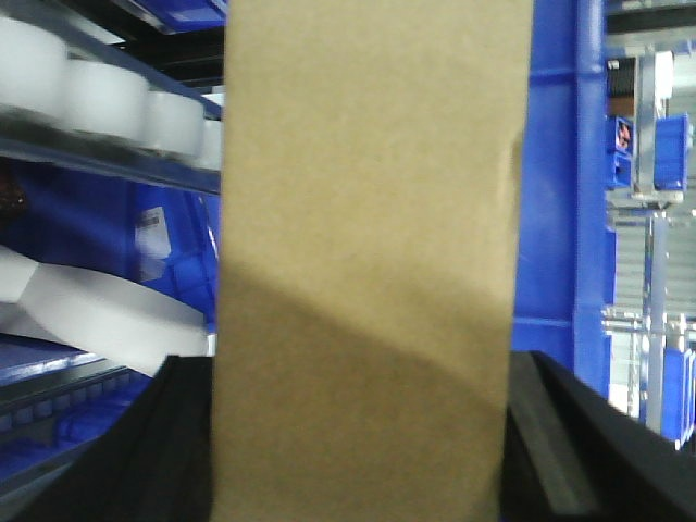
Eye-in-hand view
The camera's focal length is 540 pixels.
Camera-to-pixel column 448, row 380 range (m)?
0.085

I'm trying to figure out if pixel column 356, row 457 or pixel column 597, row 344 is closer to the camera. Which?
pixel column 356, row 457

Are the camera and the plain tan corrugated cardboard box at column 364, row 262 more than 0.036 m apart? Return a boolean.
True

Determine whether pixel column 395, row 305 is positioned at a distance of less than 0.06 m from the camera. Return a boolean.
False

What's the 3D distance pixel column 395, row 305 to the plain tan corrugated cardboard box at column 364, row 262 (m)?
0.008

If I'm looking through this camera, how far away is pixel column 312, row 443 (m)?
0.087

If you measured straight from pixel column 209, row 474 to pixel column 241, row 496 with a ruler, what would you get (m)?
0.007

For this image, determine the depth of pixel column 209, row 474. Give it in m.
0.085

